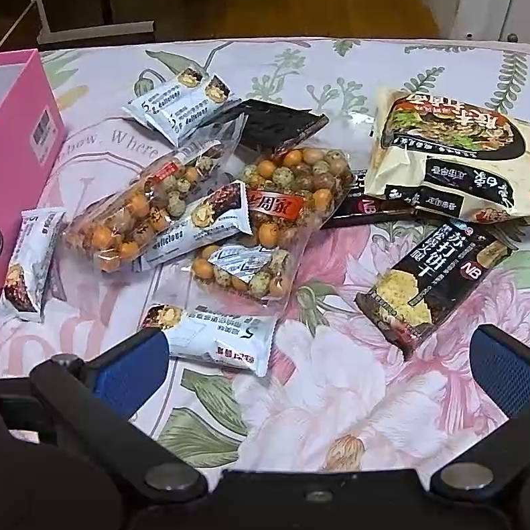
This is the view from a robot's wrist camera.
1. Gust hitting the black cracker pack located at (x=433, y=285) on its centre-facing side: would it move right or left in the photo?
right
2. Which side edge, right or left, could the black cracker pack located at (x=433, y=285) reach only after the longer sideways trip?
left
